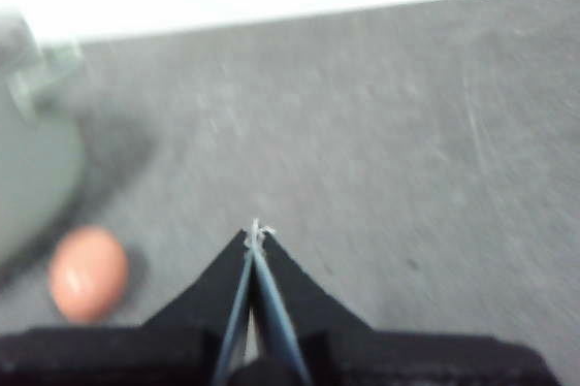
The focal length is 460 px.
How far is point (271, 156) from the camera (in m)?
0.409
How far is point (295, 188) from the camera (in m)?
0.365
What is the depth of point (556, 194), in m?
0.314
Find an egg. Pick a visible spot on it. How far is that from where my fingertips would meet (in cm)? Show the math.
Where the fingertips would meet: at (257, 240), depth ≈ 13.4 cm
Egg: at (88, 274), depth ≈ 27.7 cm
Forward = object depth - fingertip depth = 27.7 - 13.4 = 14.3 cm
Right of the fingertips ≈ -10.1 cm
Down from the fingertips ≈ 4.7 cm
Straight-line distance = √(forward² + right² + down²) = √(14.3² + (-10.1)² + 4.7²) = 18.1 cm
